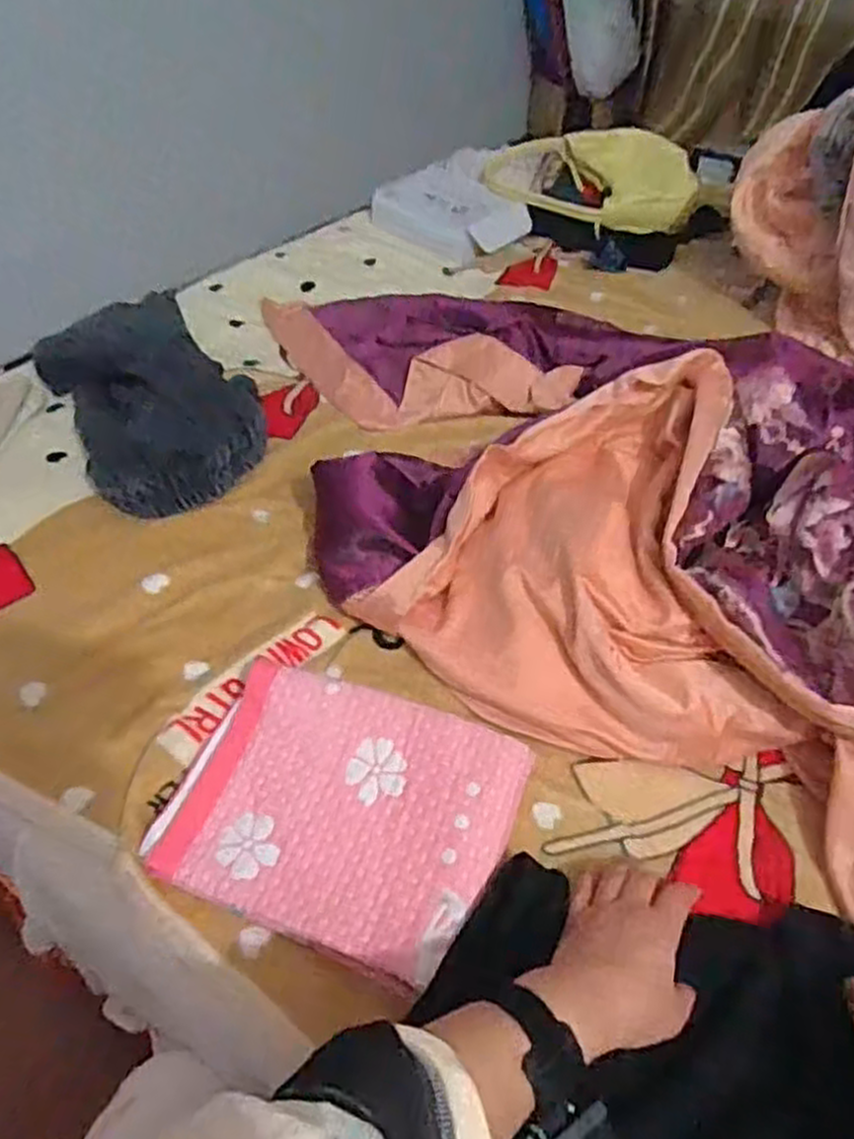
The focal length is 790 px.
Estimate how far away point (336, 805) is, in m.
0.588
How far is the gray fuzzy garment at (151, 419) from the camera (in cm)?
94.1
